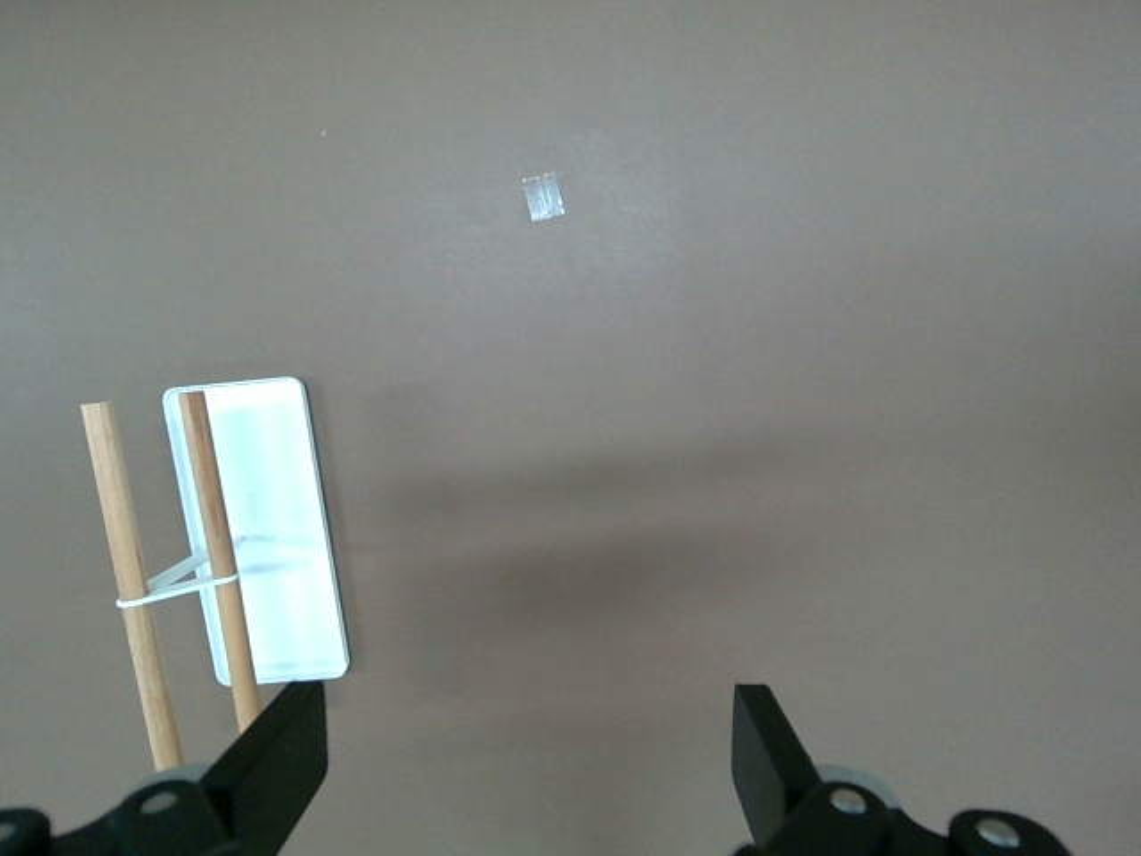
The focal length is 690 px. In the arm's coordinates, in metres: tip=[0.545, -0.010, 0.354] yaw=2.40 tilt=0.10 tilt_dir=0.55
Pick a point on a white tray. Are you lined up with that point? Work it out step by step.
White tray: pixel (259, 418)
Where the gripper would land: (575, 428)
Gap right in the picture ~ -0.236 m
Gap up in the picture ~ 0.014 m
Picture right, in the arm's axes = (cos(yaw), sin(yaw)) = (cos(2.40), sin(2.40)) = (-0.737, 0.675)
Picture up, in the arm's axes = (-sin(yaw), cos(yaw)) = (-0.675, -0.737)
Move = gap right * picture right + gap up * picture up = -0.236 * (-0.737, 0.675) + 0.014 * (-0.675, -0.737) = (0.164, -0.170) m
New position = tip + move = (0.545, -0.010) + (0.164, -0.170) = (0.709, -0.180) m
Length of the move = sqrt(0.164**2 + (-0.170)**2) = 0.236 m
Lined up (within 0.02 m)? 0.236 >= 0.02, so no
